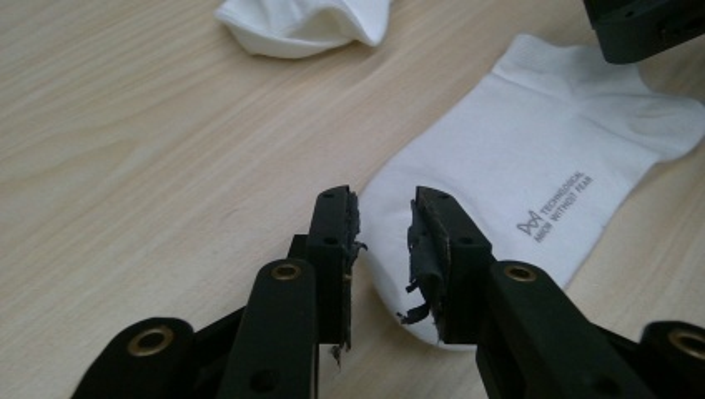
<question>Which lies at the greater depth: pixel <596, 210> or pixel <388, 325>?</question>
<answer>pixel <596, 210></answer>
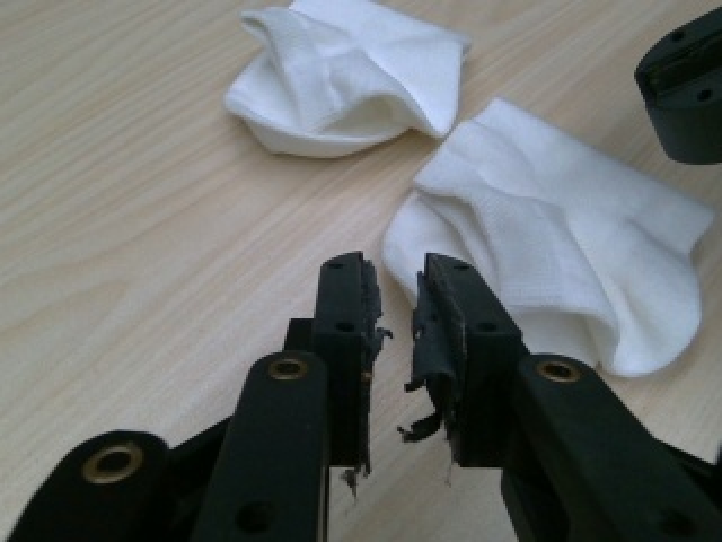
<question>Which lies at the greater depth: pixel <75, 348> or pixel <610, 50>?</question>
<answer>pixel <610, 50></answer>
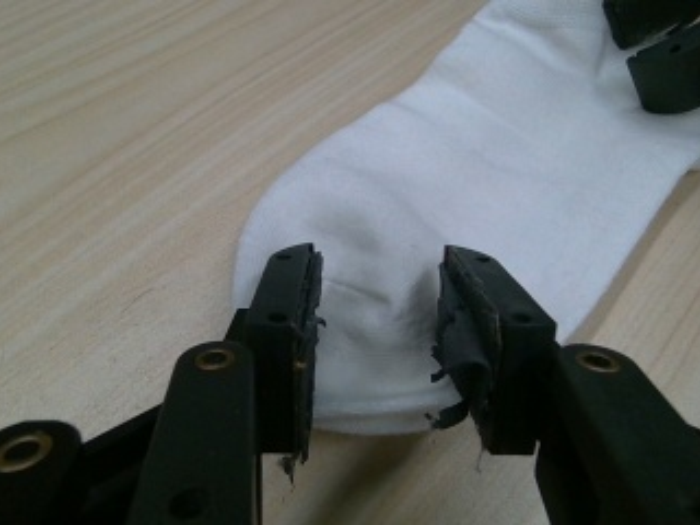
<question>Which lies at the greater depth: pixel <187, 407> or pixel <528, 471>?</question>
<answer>pixel <528, 471></answer>
